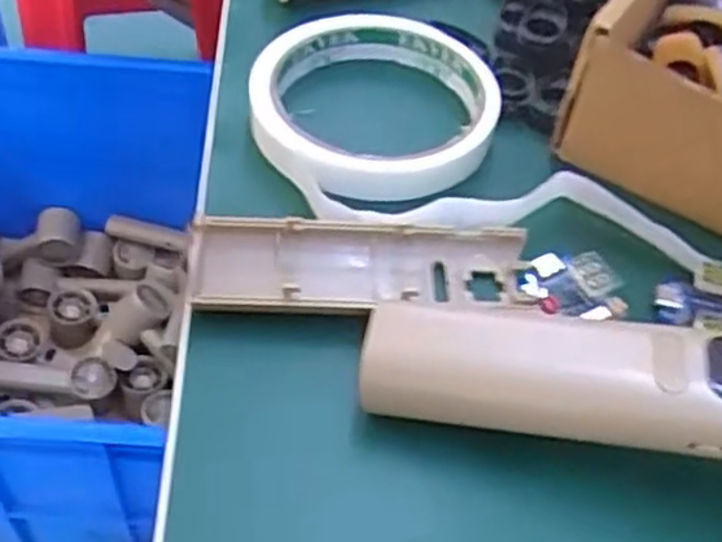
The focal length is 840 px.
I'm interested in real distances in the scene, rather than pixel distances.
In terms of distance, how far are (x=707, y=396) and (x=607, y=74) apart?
12.2 centimetres

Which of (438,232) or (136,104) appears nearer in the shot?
(438,232)

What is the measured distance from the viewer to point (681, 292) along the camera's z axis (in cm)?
27.0

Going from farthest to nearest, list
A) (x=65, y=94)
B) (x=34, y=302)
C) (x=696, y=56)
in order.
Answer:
(x=34, y=302) → (x=65, y=94) → (x=696, y=56)

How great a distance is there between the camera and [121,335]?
97.5 centimetres

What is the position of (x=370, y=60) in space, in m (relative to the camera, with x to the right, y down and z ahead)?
(0.004, -0.088, 0.346)

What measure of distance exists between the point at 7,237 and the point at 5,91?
220 mm

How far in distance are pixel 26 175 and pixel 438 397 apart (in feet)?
2.909

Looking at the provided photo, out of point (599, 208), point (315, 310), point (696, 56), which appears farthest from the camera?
point (696, 56)

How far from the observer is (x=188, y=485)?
0.269 m

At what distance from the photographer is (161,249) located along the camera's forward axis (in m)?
1.045

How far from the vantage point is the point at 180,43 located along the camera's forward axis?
47.53 inches

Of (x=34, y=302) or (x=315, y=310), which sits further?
(x=34, y=302)

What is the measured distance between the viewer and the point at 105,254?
1.062m

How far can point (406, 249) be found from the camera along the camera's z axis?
0.887 feet

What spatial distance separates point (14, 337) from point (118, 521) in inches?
12.87

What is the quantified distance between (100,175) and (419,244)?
0.803 meters

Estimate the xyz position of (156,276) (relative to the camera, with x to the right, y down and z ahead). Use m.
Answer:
(-0.254, 0.007, 1.030)

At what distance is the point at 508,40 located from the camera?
35.2cm

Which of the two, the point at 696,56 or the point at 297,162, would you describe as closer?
the point at 297,162

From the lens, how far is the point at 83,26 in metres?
1.313

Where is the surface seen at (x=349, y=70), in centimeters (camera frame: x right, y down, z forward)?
(-0.5, -8.4, 34.7)
